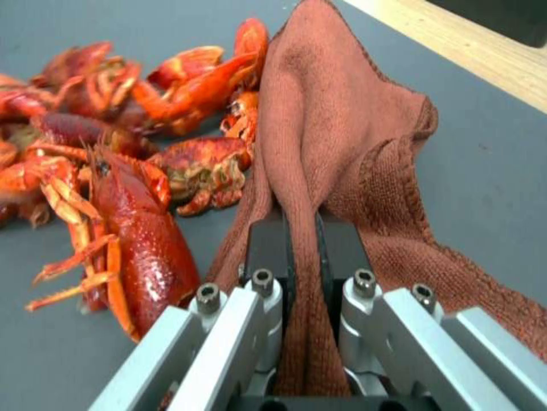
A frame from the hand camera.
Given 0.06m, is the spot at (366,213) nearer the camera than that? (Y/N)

N

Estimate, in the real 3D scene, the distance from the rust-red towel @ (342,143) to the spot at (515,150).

0.146m

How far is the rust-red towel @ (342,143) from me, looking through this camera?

0.134m

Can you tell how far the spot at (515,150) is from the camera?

0.192m

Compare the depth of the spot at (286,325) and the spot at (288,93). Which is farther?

the spot at (288,93)

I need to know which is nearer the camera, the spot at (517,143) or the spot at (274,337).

the spot at (274,337)

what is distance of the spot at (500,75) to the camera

0.266m

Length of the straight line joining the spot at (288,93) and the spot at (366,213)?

0.057m

